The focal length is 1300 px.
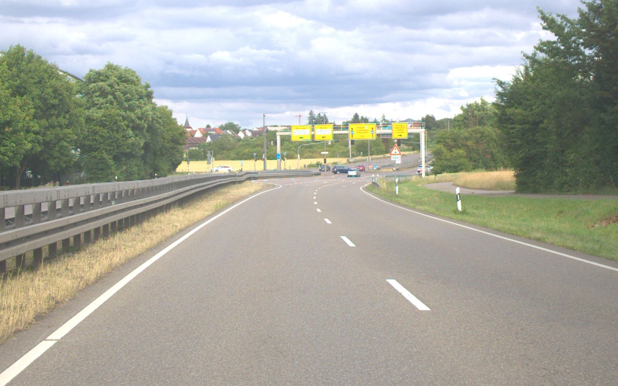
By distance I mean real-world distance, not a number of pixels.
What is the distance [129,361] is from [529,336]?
3853mm

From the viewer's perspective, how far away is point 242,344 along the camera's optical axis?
11226 millimetres

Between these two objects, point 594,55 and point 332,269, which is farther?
point 594,55

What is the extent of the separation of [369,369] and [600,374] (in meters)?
1.73

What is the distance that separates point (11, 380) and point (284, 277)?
8.98 metres

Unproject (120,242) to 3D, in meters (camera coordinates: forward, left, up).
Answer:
(23.68, 3.44, -0.89)

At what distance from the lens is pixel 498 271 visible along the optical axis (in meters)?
19.3

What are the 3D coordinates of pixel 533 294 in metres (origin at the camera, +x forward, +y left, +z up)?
(15.88, -2.74, -1.23)

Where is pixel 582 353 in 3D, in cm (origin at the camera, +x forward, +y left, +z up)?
(1084, -228, -133)

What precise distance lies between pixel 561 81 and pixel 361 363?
5273 centimetres

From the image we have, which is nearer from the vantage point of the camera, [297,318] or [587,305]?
[297,318]

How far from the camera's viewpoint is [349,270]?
63.5 ft

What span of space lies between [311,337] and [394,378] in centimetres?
251

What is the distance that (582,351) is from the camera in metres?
10.9

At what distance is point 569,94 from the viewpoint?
5887 cm

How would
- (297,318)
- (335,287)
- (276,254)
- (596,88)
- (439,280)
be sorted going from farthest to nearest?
(596,88)
(276,254)
(439,280)
(335,287)
(297,318)

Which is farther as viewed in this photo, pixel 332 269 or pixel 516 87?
pixel 516 87

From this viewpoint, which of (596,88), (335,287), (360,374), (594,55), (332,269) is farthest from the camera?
(594,55)

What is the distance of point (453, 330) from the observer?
40.5 ft

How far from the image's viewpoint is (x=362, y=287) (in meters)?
16.6

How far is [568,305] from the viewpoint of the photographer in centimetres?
1463

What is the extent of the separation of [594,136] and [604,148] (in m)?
3.36

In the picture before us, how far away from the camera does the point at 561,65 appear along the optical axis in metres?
62.0
